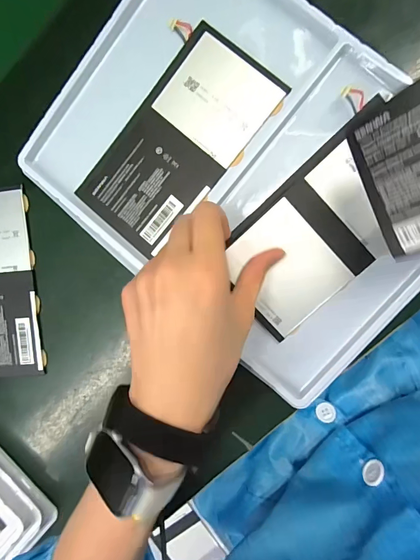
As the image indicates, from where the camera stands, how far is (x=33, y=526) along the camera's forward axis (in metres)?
0.31

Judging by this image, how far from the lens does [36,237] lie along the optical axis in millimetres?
310

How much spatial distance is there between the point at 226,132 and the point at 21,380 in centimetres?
29.0

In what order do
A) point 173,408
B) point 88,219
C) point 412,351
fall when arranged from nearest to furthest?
point 173,408 < point 88,219 < point 412,351

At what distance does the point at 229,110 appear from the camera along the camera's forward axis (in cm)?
27.0

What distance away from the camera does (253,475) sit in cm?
36.6

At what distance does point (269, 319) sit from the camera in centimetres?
26.7

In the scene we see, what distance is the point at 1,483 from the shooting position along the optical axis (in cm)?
30.7

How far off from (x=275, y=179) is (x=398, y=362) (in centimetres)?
22.5

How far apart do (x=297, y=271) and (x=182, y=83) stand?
0.580ft

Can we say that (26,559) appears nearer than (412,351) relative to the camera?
Yes

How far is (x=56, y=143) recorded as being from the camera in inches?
12.02

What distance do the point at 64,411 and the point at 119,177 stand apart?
221 millimetres

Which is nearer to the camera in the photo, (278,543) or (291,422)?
(278,543)

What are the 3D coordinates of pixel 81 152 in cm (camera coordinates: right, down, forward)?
(-12.5, -12.3, 32.7)

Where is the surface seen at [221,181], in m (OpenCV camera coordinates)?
(0.009, -0.079, 0.273)

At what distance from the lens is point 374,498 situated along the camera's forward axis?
24.9 cm

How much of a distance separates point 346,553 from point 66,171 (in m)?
0.39

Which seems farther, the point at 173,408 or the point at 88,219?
the point at 88,219

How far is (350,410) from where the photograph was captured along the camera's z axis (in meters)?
0.34

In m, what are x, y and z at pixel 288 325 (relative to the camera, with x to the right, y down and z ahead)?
(0.063, 0.036, 0.268)

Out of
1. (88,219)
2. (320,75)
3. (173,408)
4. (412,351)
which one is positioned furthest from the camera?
(412,351)

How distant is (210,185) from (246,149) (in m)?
0.04
